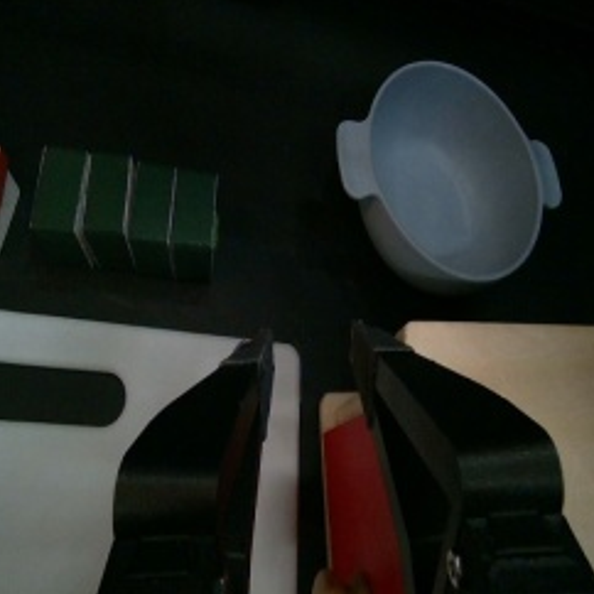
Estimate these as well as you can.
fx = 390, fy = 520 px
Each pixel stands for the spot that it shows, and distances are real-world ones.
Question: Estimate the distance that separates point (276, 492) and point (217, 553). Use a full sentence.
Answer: A straight line from point (276, 492) to point (217, 553) would be 15.2 cm long.

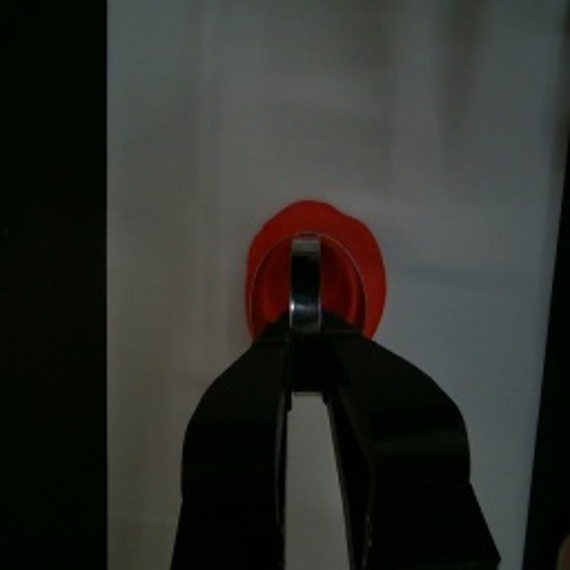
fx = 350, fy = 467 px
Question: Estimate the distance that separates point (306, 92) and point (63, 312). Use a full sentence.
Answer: A straight line from point (306, 92) to point (63, 312) would be 18.8 cm long.

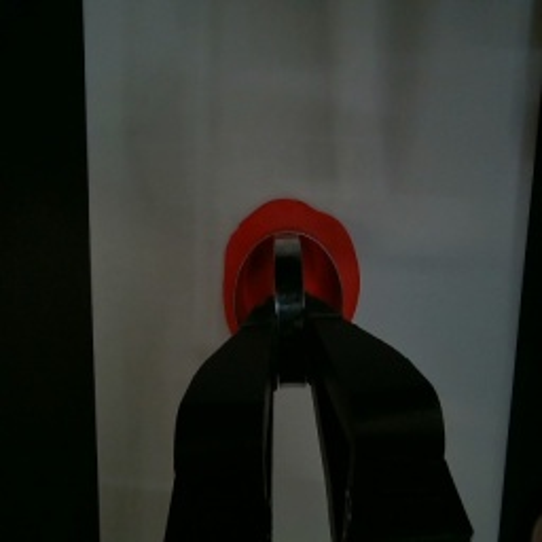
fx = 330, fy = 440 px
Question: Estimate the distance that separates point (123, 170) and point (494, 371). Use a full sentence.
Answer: A straight line from point (123, 170) to point (494, 371) would be 25.5 cm long.

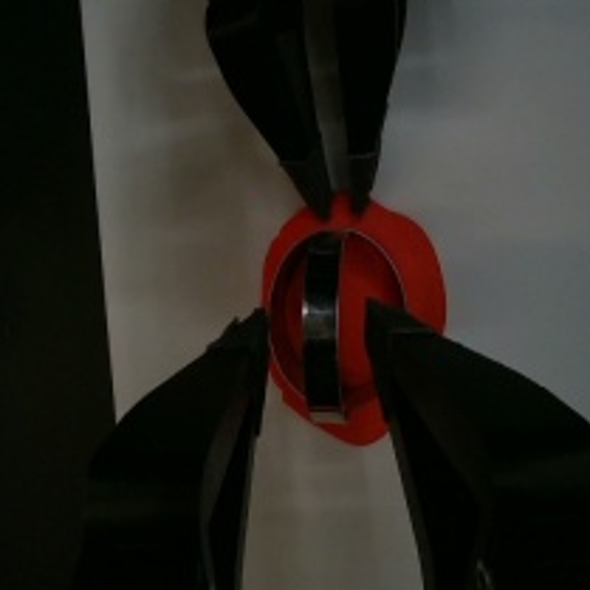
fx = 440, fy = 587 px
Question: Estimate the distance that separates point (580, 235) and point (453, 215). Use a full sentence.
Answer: A straight line from point (580, 235) to point (453, 215) would be 5.1 cm long.

